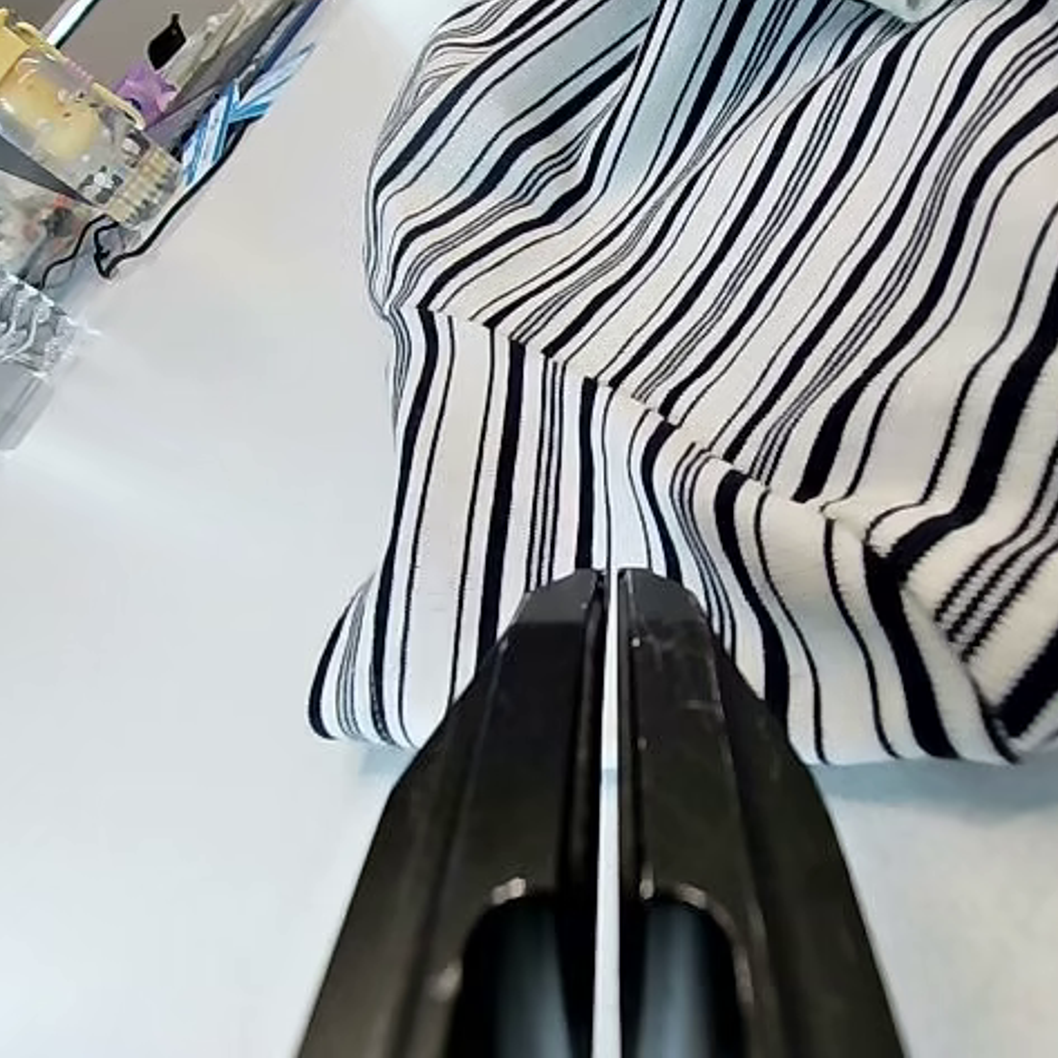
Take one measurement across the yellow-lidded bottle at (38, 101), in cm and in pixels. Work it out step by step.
Physical size ≈ 8.5 cm
Edge pixels: (10, 139), (69, 63)
Apparent size = √((69 - 10)² + (139 - 63)²) = 96 px
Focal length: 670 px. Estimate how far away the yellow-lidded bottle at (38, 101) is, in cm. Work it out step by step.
Distance = focal length · physical size / apparent size = 670 · 8.5 / 96 = 59.3 cm
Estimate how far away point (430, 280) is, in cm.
23.2
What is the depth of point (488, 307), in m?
0.215
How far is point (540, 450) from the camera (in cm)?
16.7
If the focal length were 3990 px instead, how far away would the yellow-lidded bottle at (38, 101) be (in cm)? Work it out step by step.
Distance = focal length · physical size / apparent size = 3990 · 8.5 / 96 = 353.3 cm
